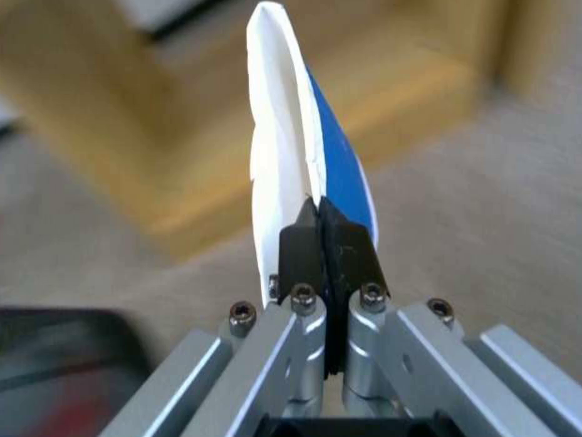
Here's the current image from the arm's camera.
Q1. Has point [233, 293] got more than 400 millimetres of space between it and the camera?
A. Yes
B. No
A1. A

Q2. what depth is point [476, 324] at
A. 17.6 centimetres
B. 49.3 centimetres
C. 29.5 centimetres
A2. B

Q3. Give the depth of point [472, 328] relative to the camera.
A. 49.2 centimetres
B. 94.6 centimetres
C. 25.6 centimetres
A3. A

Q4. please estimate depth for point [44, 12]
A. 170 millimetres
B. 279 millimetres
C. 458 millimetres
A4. C

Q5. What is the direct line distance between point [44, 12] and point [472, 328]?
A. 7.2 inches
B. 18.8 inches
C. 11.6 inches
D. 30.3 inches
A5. D

